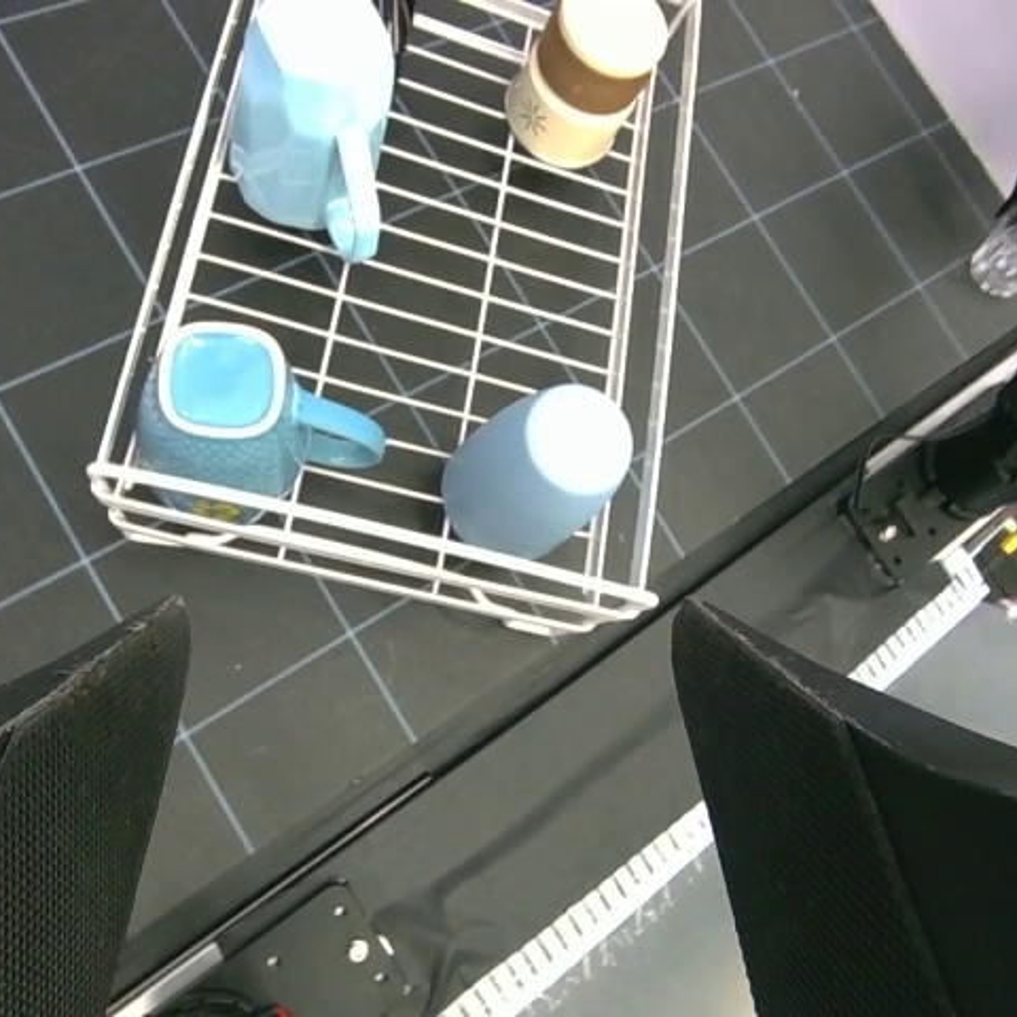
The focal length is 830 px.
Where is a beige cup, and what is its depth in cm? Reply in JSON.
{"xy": [590, 64], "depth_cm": 45.7}
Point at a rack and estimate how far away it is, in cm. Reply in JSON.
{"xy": [520, 276], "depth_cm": 55.8}
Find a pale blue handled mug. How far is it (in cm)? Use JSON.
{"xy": [227, 418], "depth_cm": 33.4}
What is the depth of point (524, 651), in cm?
50.1
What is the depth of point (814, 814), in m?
0.092
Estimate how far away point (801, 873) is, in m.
0.095
